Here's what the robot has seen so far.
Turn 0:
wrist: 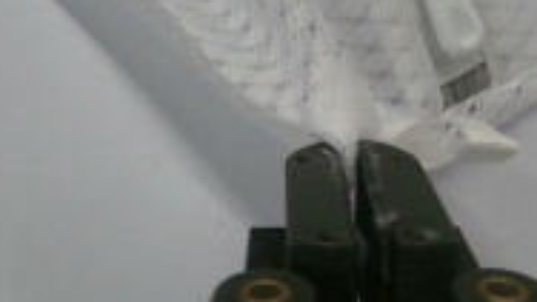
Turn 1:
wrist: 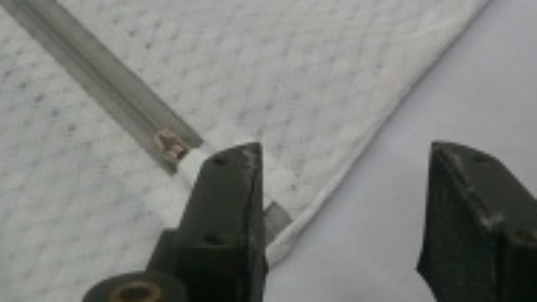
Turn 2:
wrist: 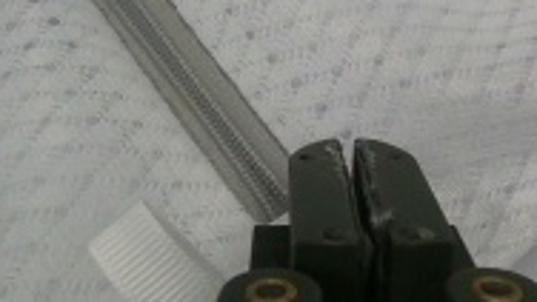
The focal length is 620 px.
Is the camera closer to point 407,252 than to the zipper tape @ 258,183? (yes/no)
yes
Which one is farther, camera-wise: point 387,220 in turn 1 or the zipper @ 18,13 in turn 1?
zipper @ 18,13 in turn 1
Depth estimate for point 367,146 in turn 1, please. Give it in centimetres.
16.9
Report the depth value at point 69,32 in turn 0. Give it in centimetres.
19.1
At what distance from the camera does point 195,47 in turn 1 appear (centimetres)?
20.2
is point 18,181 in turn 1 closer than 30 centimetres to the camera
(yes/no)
yes
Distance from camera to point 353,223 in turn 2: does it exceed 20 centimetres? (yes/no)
no
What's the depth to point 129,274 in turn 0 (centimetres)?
15.6
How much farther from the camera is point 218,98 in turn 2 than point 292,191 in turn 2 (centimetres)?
3.3
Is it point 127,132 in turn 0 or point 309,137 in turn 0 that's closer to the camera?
point 309,137 in turn 0
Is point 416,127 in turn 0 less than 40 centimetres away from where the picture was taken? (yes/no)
yes
